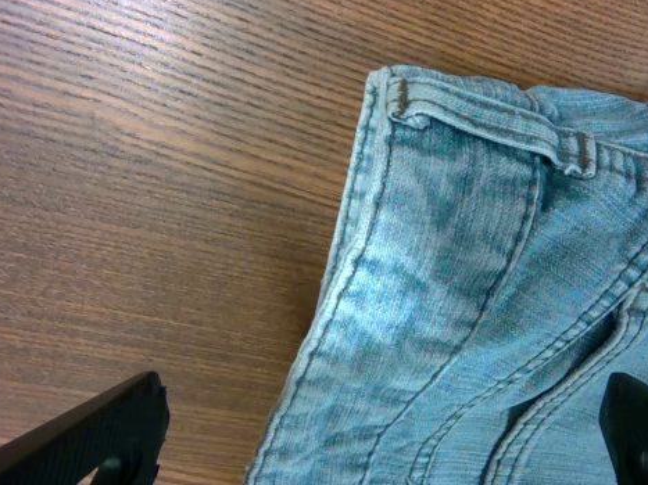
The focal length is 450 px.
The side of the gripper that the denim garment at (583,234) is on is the right.
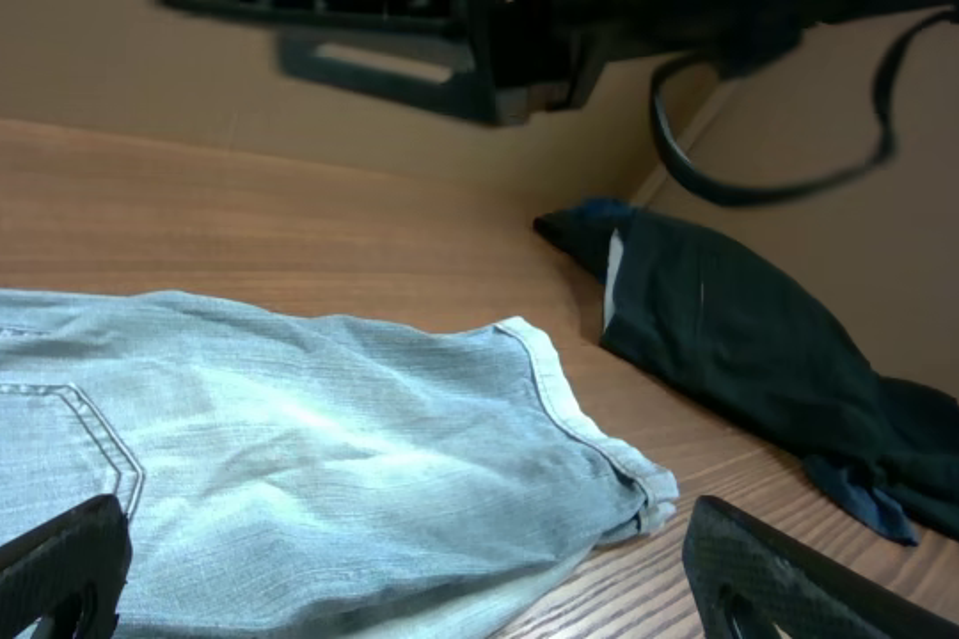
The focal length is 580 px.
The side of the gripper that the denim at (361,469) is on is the left.
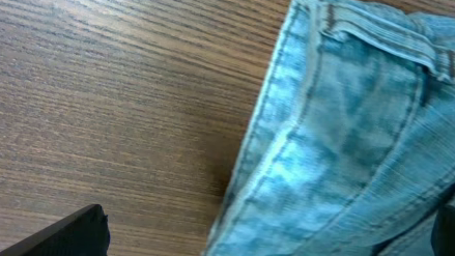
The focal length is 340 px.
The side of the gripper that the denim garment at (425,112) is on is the right.
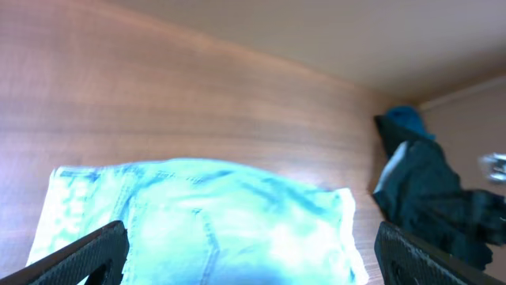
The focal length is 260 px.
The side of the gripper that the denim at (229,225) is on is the left.
